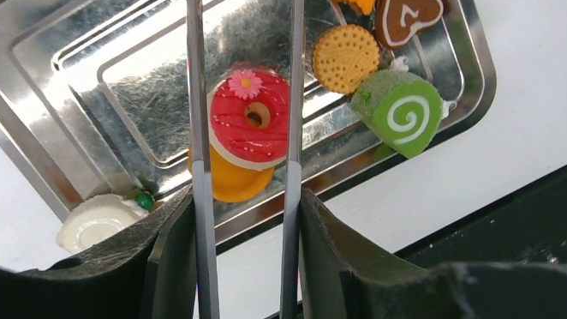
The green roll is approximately 63 mm in width.
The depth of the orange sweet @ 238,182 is 258 mm.
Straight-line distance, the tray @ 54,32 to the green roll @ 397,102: 240 mm.
